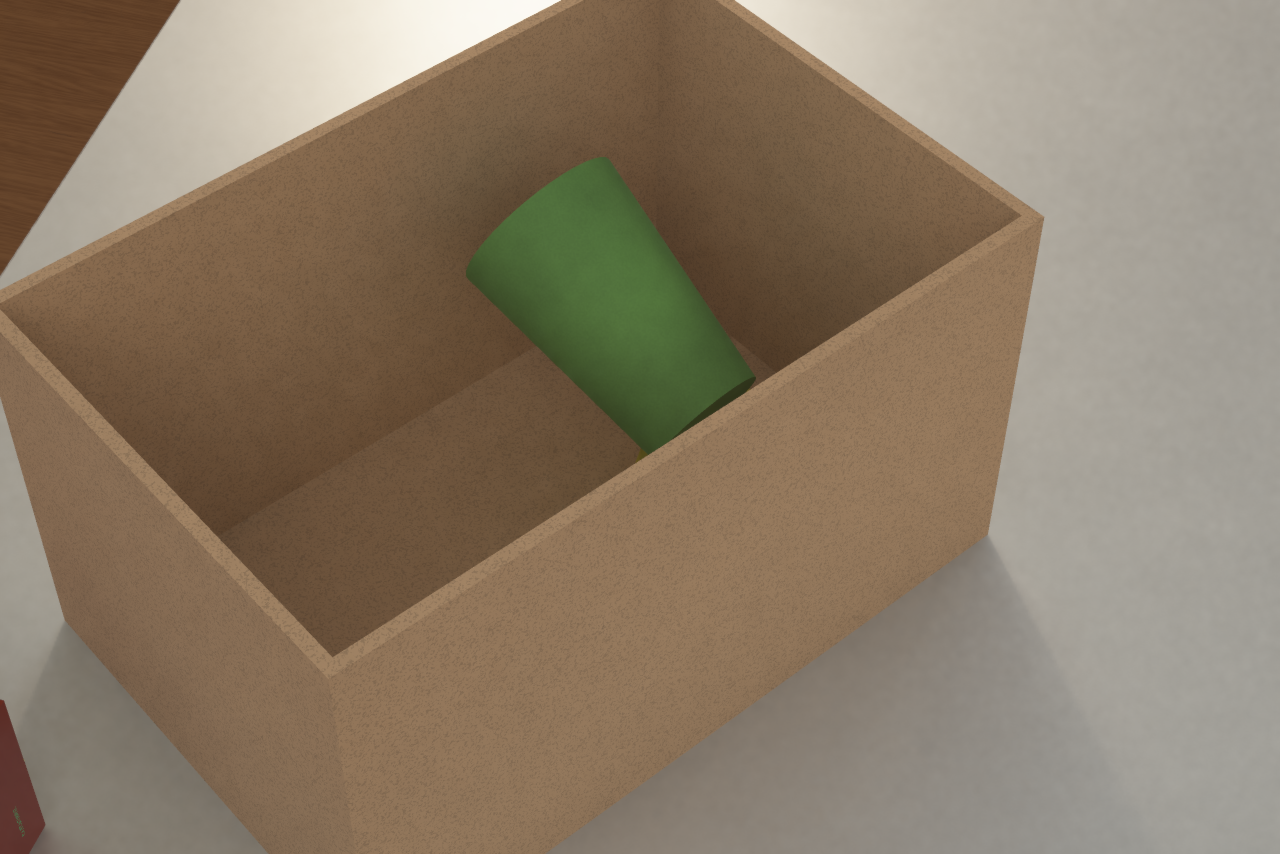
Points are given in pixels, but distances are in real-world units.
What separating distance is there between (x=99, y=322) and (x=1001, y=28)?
519mm

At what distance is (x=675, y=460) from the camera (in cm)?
73.1

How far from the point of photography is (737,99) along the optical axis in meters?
0.905

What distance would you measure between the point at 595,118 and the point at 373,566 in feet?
0.647

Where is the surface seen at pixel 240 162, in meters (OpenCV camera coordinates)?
(-0.183, -0.121, 1.077)

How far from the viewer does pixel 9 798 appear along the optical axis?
0.802m

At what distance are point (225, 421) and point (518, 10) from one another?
34.9 centimetres

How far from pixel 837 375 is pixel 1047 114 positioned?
1.240 feet

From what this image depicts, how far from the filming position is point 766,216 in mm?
930

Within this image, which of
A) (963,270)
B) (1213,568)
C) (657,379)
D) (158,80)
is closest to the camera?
(963,270)

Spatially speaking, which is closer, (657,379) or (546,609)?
(546,609)

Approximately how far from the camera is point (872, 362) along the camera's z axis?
30.75 inches

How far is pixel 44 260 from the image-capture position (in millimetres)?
1032

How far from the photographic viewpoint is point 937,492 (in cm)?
87.5

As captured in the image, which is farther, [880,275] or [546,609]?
[880,275]

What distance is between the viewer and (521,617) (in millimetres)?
724

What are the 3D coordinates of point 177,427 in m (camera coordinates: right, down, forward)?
(-0.171, 0.000, 0.869)
